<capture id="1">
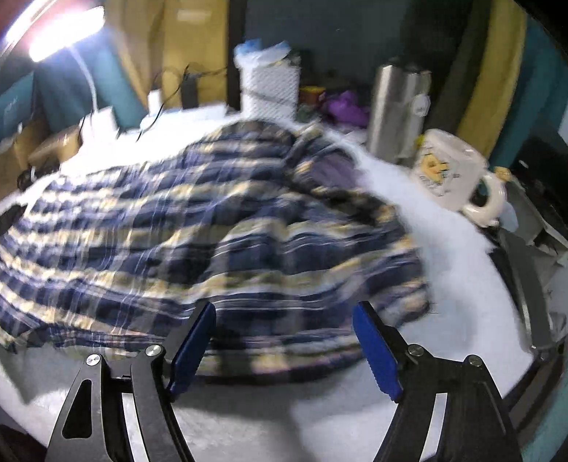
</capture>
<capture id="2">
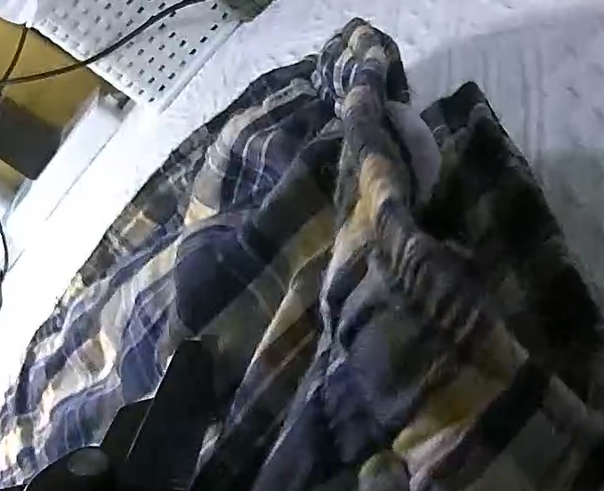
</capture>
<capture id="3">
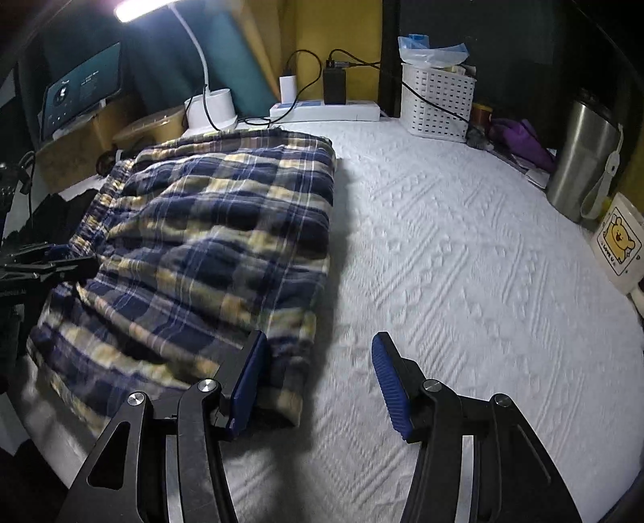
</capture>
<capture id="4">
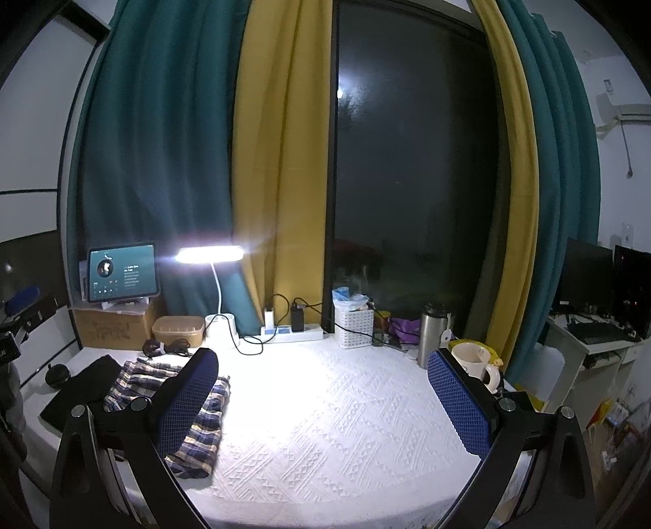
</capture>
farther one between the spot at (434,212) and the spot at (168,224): spot at (434,212)
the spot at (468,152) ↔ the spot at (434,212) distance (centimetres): 29.9
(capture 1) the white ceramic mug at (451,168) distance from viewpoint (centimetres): 20.8
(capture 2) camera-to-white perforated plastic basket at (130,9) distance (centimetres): 31.1
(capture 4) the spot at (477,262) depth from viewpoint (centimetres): 80.0
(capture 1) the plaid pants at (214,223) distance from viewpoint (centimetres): 15.9
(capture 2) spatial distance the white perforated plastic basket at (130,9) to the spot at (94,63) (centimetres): 4.2
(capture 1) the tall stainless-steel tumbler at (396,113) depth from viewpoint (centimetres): 25.2
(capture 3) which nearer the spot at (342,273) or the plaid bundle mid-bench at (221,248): plaid bundle mid-bench at (221,248)
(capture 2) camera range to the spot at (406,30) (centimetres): 20.3
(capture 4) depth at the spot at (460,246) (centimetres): 80.9
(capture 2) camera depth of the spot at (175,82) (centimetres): 34.9
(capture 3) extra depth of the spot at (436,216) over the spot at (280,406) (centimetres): 9.7
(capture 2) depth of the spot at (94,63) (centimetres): 32.3
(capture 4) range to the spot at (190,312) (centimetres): 71.2
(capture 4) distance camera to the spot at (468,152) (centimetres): 73.8
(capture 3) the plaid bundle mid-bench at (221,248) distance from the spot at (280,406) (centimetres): 9.2
